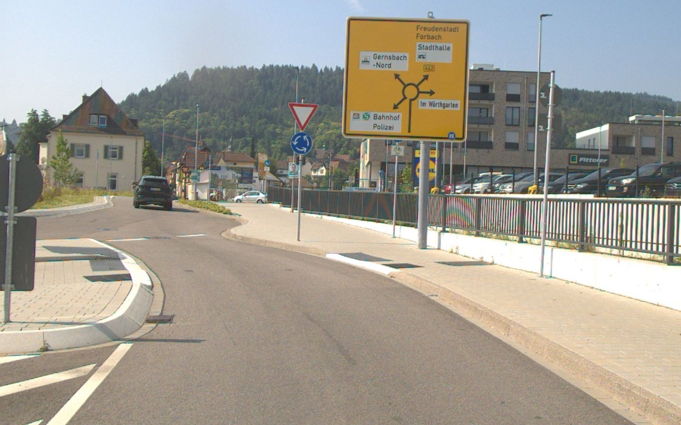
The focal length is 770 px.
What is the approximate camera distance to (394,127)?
19309 millimetres

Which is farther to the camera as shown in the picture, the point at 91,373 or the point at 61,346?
the point at 61,346

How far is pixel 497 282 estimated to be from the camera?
11769 mm

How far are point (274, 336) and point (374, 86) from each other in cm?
1218

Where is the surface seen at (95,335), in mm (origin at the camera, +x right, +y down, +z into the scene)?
(-2452, 1180, 7759)

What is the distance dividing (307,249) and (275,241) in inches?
75.3

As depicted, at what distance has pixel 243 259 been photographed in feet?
53.4

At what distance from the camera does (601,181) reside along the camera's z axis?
29.4 meters

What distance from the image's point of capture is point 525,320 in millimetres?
8510

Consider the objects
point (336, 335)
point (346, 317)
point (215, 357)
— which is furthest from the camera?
point (346, 317)

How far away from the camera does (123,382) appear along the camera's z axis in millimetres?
6089

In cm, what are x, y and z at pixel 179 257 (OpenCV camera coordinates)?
(-346, 91, 1662)

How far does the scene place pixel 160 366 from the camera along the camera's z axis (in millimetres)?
6787

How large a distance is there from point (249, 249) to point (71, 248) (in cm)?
429

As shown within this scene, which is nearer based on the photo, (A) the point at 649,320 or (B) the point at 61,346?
(B) the point at 61,346

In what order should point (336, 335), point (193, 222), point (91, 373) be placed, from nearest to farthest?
point (91, 373), point (336, 335), point (193, 222)

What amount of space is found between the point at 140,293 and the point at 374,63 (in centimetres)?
1073

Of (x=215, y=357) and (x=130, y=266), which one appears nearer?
(x=215, y=357)

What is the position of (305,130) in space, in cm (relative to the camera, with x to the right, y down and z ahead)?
(-96, -214, 2115)

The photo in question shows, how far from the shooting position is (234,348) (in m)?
7.56

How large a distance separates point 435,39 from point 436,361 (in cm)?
1347

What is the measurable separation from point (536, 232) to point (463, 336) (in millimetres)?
6563

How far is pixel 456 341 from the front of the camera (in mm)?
7844
